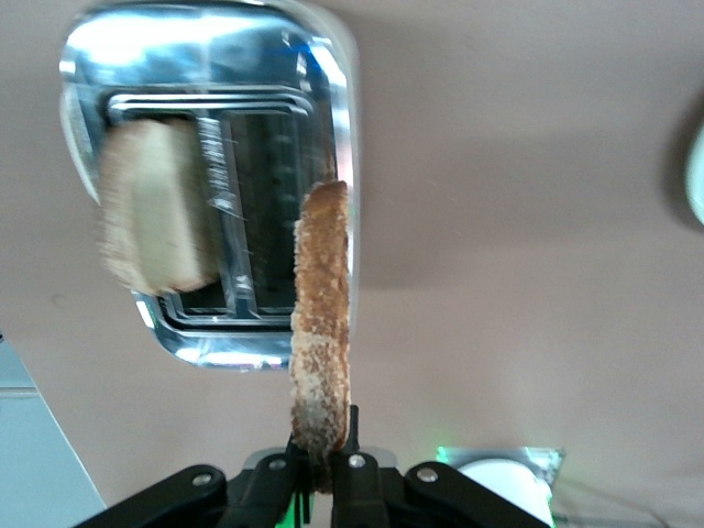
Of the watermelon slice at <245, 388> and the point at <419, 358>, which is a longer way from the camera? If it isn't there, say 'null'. null
